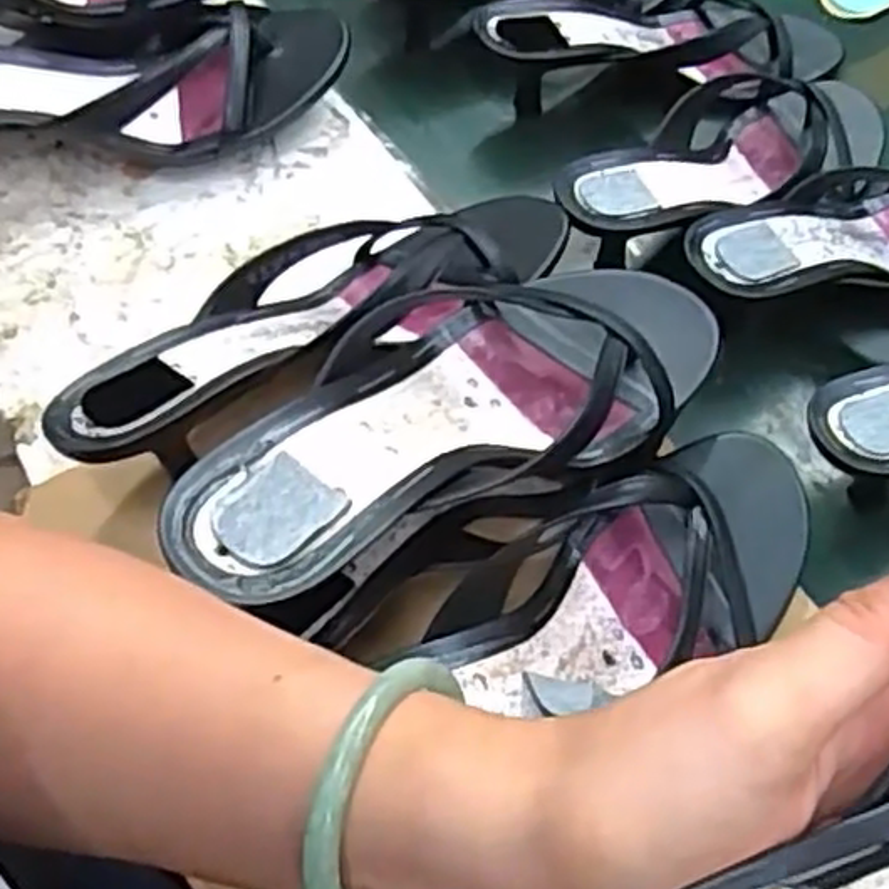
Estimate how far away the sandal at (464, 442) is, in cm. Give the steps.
Edges: (168, 563), (693, 292)
Actual span ≈ 22.1 cm
Apparent span = √((693 - 168)² + (563 - 292)²) = 591 px
Focal length ≈ 1050 px
Depth = focal length · actual span / apparent span = 1050 · 22.1 / 591 = 39.3 cm
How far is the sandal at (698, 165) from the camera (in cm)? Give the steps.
Edges: (558, 201), (867, 98)
Actual span ≈ 18.1 cm
Apparent span = √((867 - 558)² + (201 - 98)²) = 326 px
Depth = focal length · actual span / apparent span = 1050 · 18.1 / 326 = 58.3 cm
